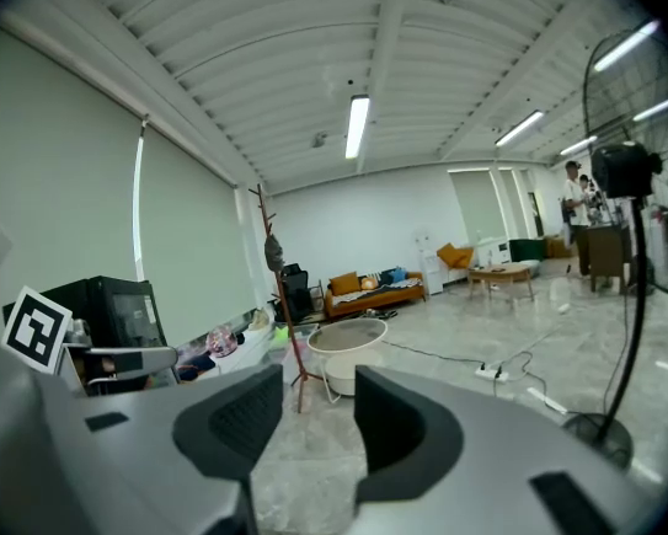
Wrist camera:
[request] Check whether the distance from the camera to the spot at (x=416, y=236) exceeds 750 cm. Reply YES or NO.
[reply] NO
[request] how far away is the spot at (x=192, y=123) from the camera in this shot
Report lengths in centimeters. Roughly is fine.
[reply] 132 cm
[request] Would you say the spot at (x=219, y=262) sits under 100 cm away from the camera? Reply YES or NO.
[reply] NO
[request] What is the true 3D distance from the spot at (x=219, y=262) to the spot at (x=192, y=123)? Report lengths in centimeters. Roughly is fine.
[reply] 158 cm
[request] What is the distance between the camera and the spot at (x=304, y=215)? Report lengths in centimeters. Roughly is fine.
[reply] 375 cm
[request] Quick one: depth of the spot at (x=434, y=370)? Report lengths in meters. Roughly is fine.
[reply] 1.29 m
